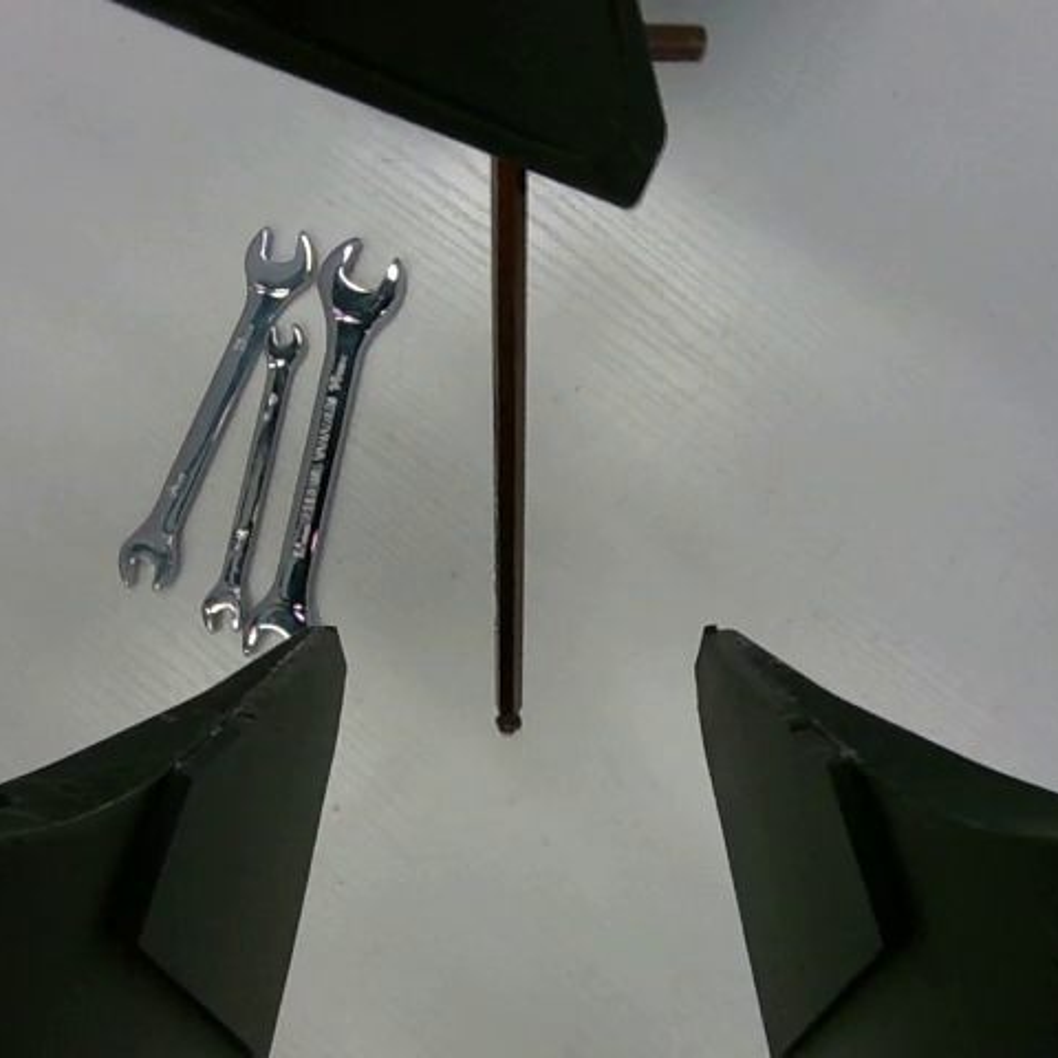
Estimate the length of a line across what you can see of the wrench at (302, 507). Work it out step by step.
Actual span ≈ 12.2 cm
Edges: (270, 632), (360, 287)
Span in the image = √((360 - 270)² + (632 - 287)²) = 357 px
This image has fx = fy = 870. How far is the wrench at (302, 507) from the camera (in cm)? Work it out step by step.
Distance from the camera = focal length · actual span / span in the image = 870 · 12.2 / 357 = 29.7 cm
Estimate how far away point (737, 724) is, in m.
0.121
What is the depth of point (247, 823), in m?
0.101
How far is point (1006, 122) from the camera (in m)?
0.281
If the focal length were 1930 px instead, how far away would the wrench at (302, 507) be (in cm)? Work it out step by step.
Distance from the camera = focal length · actual span / span in the image = 1930 · 12.2 / 357 = 66.0 cm
